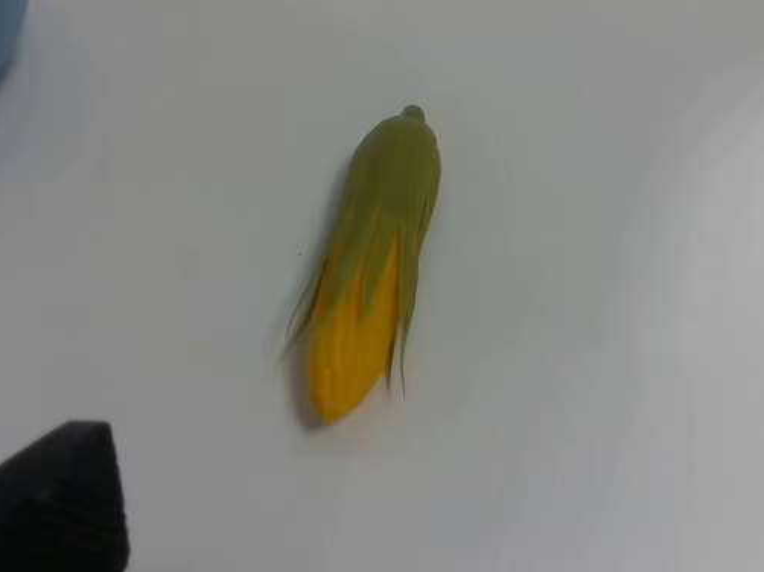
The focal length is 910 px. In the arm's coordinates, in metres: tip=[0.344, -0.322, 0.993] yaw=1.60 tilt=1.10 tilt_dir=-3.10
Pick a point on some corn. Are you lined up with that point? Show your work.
Corn: pixel (366, 265)
Spot straight below the gripper: below the picture
Offset right in the picture ≈ -0.059 m
Offset up in the picture ≈ 0.222 m
Picture right, in the arm's axes = (cos(yaw), sin(yaw)) = (cos(1.60), sin(1.60)) = (-0.029, 1.000)
Picture up, in the arm's axes = (-sin(yaw), cos(yaw)) = (-1.000, -0.029)
Move = offset right * picture right + offset up * picture up = -0.059 * (-0.029, 1.000) + 0.222 * (-1.000, -0.029) = (-0.220, -0.065) m
Target = tip + move = (0.344, -0.322) + (-0.220, -0.065) = (0.124, -0.387) m
Length of the move = sqrt((-0.220)^2 + (-0.065)^2) = 0.229 m
Lined up (within 0.02 m)? 0.229 >= 0.02, so no
